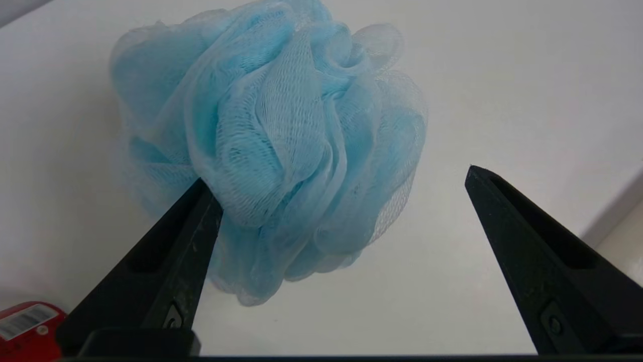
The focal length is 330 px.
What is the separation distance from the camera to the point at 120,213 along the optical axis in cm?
22.0

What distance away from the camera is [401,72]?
0.691 feet

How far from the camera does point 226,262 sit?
13.3 centimetres

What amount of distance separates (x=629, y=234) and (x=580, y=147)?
6.1cm

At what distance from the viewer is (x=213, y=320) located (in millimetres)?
221

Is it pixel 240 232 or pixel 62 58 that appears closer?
pixel 240 232

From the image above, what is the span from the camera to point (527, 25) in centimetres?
21.5

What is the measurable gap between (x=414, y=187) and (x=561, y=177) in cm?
9.9

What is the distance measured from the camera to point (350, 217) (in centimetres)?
12.4

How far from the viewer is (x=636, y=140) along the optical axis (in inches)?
8.44

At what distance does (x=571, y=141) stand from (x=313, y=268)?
197 millimetres

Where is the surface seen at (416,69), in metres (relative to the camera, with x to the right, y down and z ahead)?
(0.064, -0.076, 0.217)

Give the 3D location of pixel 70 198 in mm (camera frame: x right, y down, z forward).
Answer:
(-173, 11, 220)

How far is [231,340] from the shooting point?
0.221 m

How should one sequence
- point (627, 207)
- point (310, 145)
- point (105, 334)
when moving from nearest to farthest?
point (105, 334) < point (310, 145) < point (627, 207)

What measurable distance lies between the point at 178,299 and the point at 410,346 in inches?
7.44

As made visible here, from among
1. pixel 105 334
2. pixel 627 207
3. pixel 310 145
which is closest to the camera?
pixel 105 334

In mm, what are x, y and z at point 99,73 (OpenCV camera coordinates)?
(-151, -75, 219)

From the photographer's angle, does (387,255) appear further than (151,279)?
Yes

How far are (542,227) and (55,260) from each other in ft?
0.924

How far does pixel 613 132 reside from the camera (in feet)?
0.703

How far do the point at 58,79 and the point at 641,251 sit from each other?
0.391 m

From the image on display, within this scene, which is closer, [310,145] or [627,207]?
[310,145]
